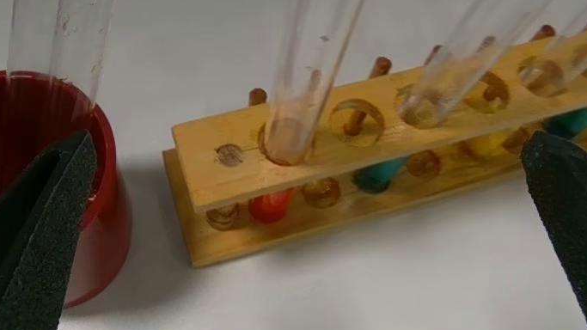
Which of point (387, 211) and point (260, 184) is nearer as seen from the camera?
point (260, 184)

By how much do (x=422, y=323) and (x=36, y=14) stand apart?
8.74 inches

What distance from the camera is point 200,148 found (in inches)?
8.20

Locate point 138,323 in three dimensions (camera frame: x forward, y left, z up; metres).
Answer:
(0.262, 0.074, -0.076)

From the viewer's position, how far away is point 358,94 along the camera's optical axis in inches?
8.97

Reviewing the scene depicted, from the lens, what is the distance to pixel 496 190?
0.32m

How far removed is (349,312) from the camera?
0.28 metres

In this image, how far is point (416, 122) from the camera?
224 mm

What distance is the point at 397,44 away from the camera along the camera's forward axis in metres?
0.36

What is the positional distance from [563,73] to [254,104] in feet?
0.42

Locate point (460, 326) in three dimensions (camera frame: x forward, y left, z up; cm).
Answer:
(28.2, -8.3, -8.1)

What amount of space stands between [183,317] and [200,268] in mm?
25

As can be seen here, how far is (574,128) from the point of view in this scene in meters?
0.31

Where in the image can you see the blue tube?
(578, 119)

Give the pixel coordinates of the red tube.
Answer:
(271,206)

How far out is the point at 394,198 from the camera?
0.29 metres

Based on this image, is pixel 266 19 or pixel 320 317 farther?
pixel 266 19

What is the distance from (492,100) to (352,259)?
104 millimetres

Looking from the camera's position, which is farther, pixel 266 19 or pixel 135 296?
pixel 266 19
